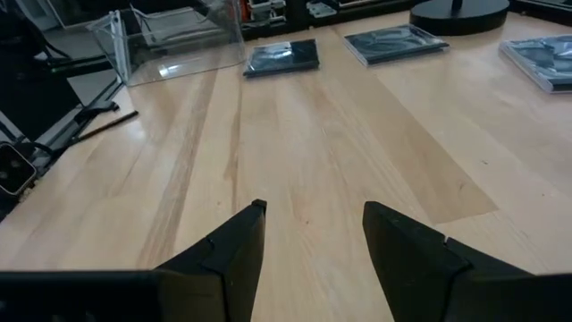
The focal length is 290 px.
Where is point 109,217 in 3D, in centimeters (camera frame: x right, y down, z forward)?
(-16.0, 5.0, 26.0)

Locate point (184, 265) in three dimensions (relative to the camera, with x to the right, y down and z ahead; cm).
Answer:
(-2.1, 2.1, 6.0)

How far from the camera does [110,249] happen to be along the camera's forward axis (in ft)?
0.751

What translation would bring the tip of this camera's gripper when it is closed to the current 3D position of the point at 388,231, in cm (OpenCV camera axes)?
(1.9, 0.2, -2.3)

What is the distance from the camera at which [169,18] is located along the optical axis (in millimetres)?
575

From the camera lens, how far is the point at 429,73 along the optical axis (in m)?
0.385

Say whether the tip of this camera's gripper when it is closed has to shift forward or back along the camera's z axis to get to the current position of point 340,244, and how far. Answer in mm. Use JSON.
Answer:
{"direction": "forward", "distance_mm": 87}

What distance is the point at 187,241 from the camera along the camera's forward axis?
223 millimetres

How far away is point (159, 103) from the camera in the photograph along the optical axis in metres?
0.448

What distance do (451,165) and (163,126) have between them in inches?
13.24

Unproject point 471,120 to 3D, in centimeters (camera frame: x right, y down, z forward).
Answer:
(18.4, -4.2, 28.8)

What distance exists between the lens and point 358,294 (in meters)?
0.166

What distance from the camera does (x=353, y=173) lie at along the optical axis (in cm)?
25.3

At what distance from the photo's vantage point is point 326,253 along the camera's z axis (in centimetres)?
19.2

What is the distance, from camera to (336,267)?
0.182 metres

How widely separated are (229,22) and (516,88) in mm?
451

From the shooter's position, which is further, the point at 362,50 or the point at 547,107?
the point at 362,50

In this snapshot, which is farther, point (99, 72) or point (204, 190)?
point (99, 72)

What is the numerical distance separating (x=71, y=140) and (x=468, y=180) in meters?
0.466

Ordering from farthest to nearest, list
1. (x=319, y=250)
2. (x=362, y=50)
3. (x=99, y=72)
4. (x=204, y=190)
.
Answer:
(x=99, y=72) → (x=362, y=50) → (x=204, y=190) → (x=319, y=250)

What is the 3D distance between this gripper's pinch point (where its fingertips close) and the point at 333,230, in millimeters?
104

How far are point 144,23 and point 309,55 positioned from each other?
35.9 centimetres

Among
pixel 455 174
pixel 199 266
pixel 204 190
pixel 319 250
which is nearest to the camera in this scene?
pixel 199 266

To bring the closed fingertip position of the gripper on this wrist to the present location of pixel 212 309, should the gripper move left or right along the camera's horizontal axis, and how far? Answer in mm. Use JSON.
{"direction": "left", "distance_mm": 24}

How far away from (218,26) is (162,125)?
25.2cm

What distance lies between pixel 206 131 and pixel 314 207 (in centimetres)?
19.1

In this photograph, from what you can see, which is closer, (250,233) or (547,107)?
(250,233)
